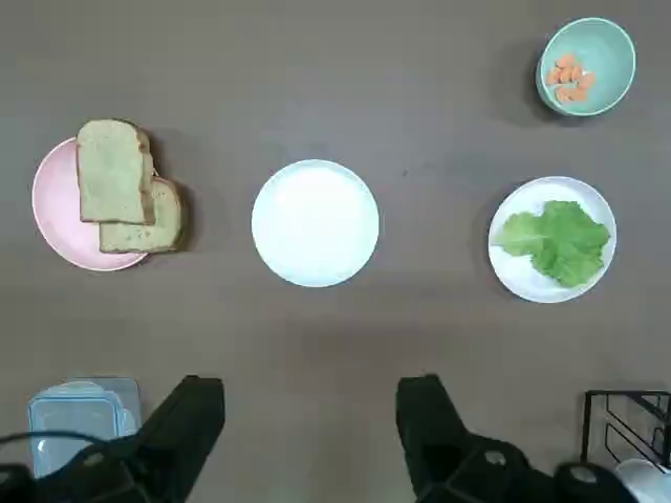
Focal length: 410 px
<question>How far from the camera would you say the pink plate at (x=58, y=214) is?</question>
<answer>0.606 m</answer>
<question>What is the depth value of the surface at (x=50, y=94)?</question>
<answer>0.597 m</answer>
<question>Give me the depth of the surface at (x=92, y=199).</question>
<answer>0.570 m</answer>
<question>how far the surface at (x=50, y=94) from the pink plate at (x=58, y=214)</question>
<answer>0.177 m</answer>
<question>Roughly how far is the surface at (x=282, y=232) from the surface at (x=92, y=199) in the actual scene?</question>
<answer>0.271 m</answer>
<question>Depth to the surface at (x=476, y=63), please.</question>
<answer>0.575 m</answer>
